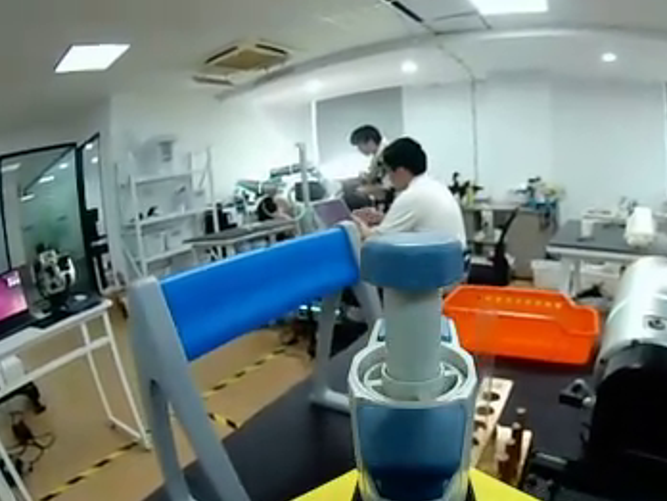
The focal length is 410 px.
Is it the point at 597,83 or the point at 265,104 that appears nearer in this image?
the point at 597,83

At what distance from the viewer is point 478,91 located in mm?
5045

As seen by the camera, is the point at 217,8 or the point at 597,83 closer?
the point at 217,8

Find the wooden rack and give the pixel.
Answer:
[497,427]

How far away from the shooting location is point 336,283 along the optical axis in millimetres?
464

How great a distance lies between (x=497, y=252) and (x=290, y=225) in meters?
1.792

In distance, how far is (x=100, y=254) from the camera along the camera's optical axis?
5.165 meters

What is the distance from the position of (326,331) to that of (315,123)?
663.8cm

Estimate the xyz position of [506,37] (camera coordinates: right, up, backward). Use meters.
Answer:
(1.539, 2.158, -3.332)

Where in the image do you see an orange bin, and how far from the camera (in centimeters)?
(526, 319), 62.9 centimeters

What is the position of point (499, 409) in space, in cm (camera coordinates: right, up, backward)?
(17.2, -16.6, -37.8)

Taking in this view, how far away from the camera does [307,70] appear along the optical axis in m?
4.502

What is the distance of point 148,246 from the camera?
4.434 m

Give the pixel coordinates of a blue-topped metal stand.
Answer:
[248,290]

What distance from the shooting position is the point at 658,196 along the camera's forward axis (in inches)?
154.32

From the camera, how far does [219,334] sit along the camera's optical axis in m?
0.328

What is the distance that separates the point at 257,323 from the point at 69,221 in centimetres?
593.4

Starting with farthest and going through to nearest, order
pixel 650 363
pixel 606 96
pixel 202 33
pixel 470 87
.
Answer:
pixel 470 87, pixel 606 96, pixel 202 33, pixel 650 363

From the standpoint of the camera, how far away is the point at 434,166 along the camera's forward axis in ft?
18.388

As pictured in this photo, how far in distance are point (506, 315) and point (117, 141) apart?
492.0 cm
